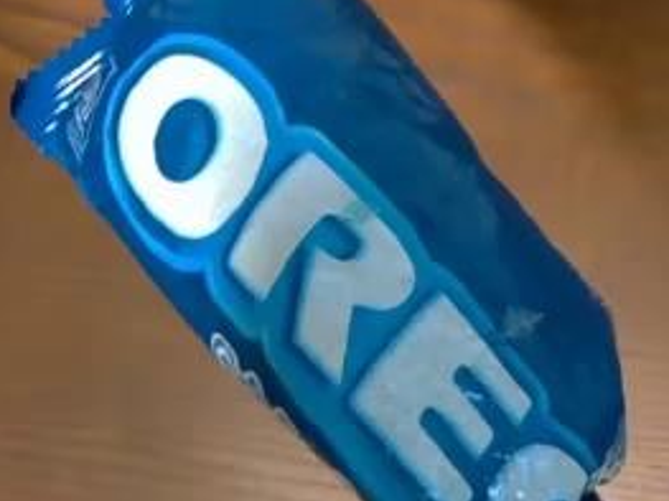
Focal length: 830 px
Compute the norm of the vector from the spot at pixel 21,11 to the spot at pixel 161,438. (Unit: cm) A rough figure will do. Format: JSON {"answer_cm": 16}
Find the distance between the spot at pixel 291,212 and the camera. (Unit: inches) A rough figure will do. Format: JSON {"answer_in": 3}
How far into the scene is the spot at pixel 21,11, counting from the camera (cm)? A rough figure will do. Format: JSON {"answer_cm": 32}
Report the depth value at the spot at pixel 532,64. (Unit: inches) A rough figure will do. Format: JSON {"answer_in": 11}
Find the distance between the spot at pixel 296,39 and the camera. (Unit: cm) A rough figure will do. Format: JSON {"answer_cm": 7}
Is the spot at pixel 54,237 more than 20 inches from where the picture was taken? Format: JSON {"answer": false}
